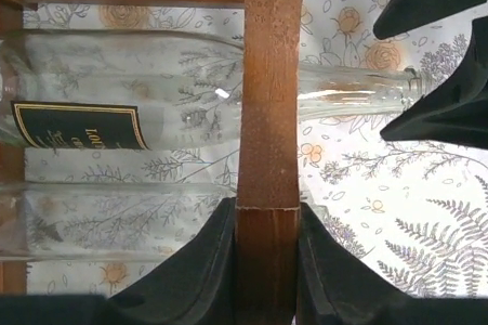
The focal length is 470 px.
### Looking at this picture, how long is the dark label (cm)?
7.1

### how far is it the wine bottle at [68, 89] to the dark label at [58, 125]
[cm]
2.1

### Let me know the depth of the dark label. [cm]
26.4

